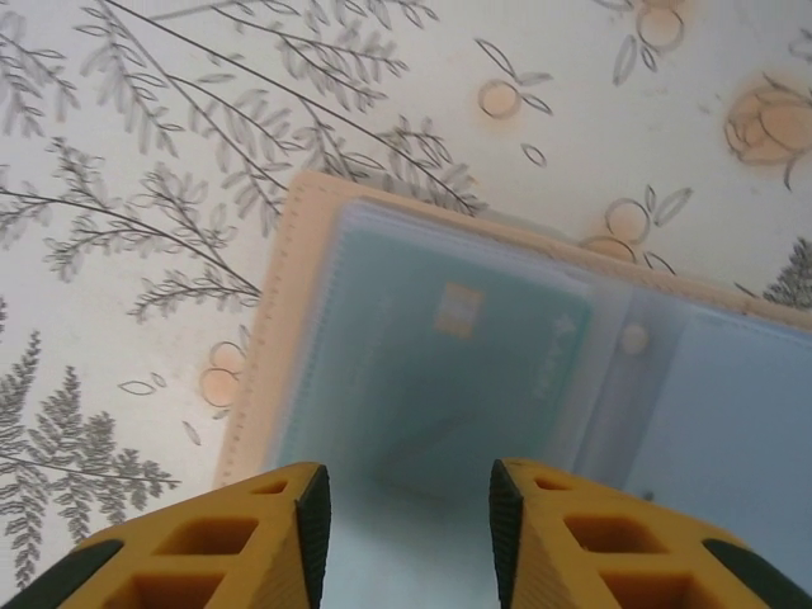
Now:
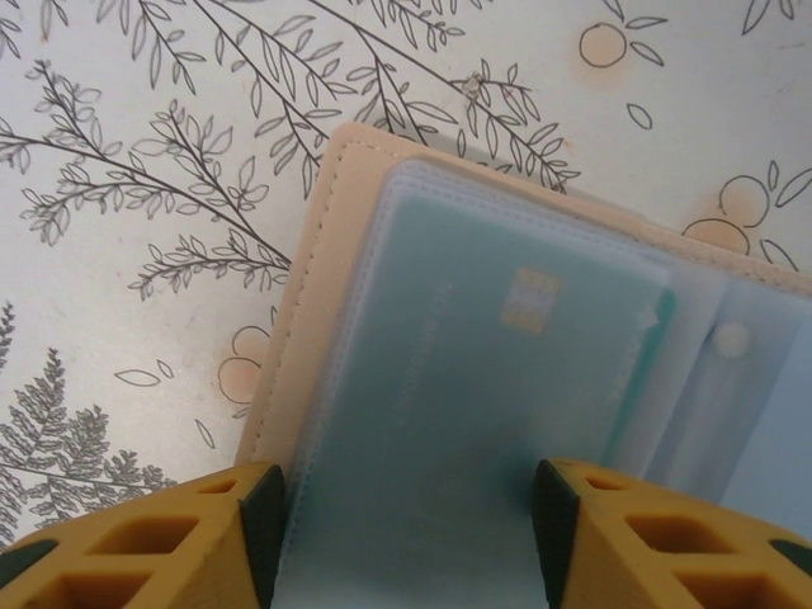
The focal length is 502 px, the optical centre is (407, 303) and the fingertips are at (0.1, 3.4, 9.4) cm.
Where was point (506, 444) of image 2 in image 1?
[447, 435]
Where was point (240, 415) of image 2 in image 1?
[219, 416]
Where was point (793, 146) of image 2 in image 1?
[664, 173]
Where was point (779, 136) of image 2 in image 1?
[652, 165]
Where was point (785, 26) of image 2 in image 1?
[650, 76]
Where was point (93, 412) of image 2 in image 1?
[102, 418]
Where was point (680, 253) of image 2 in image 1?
[590, 267]
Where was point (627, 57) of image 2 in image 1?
[520, 108]
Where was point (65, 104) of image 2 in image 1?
[76, 170]
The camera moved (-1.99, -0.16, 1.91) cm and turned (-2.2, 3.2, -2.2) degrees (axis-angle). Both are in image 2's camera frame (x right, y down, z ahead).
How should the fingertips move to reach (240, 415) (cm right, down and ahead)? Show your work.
In image 1: (219, 416)
Lens distortion: small
With the camera's turn undone = (219, 416) rotated by (2.2, -3.2, 2.2) degrees = (184, 390)
Shift in x = 184 − 240 = -56 px
Pixels from centre = 184 − 407 = -223 px
Depth = (focal length × move right − pixels from centre × move ahead) ÷ shift = (502 × (-1.99) − (-223) × 1.91) ÷ (-56) = (-998.98 − (-425.93)) ÷ (-56) = -573.05 ÷ (-56) = 10.2 cm
Right of the camera = (x − centre x) × depth ÷ focal length = (240 − 407) × 10.2 ÷ 502 = -3.4 cm
Down from the camera = (y − centre y) × depth ÷ focal length = (415 − 303) × 10.2 ÷ 502 = 2.3 cm
From the fingertips = (right, down, depth) − fingertips = (-3.4, 2.3, 10.2) − (0.1, 3.4, 9.4) = (-3.5, -1.1, 0.8) cm
Between the fingers? maybe
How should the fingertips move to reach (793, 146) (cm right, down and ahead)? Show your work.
In image 1: (664, 173)
Lens distortion: small
With the camera's turn undone = (664, 173) rotated by (2.2, -3.2, 2.2) degrees = (637, 165)
Shift in x = 637 − 793 = -156 px
Pixels from centre = 637 − 407 = 230 px
Depth = (focal length × move right − pixels from centre × move ahead) ÷ shift = (502 × (-1.99) − 230 × 1.91) ÷ (-156) = (-998.98 − 439.3) ÷ (-156) = -1438.28 ÷ (-156) = 9.2 cm
Right of the camera = (x − centre x) × depth ÷ focal length = (793 − 407) × 9.2 ÷ 502 = 7.1 cm
Down from the camera = (y − centre y) × depth ÷ focal length = (146 − 303) × 9.2 ÷ 502 = -2.9 cm
From the fingertips = (right, down, depth) − fingertips = (7.1, -2.9, 9.2) − (0.1, 3.4, 9.4) = (7.0, -6.3, -0.2) cm
Between the fingers? no
